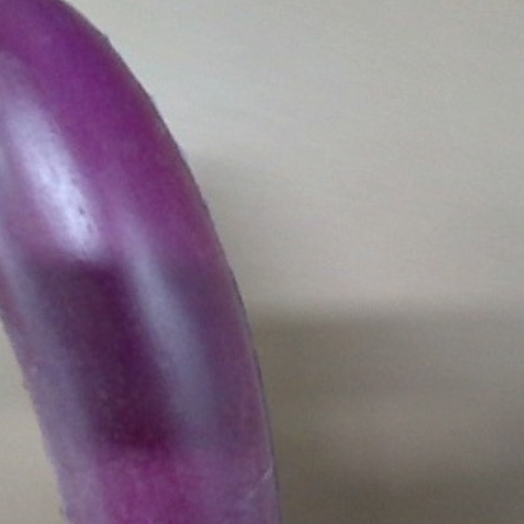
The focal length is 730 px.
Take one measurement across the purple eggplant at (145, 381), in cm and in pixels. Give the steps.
Real span ≈ 3.2 cm
Opposite edges: (37, 411), (251, 353)
Apparent span = √((251 − 37)² + (411 − 353)²) = 222 px
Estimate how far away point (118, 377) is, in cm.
9.6
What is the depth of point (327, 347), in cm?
23.9
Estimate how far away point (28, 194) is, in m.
0.09
